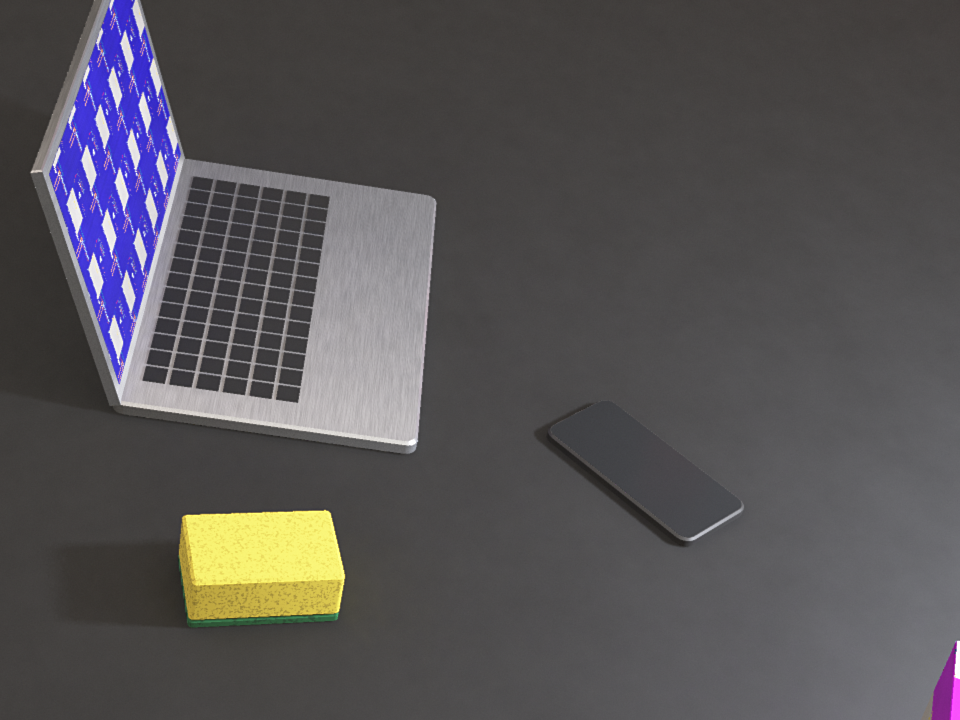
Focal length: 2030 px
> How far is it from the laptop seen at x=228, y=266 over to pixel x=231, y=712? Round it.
Roughly 0.4 meters.
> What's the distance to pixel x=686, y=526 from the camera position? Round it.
About 1.4 meters from the camera.
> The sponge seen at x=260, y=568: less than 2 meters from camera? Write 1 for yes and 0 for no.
1
